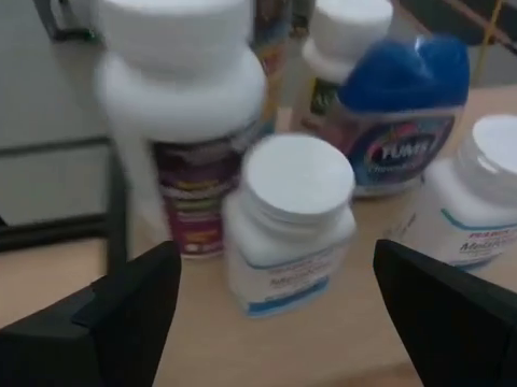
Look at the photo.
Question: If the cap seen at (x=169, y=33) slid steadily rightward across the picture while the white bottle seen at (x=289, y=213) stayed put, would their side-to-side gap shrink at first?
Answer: Yes.

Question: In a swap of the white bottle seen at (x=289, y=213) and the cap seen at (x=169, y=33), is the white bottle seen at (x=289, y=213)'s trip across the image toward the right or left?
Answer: Left.

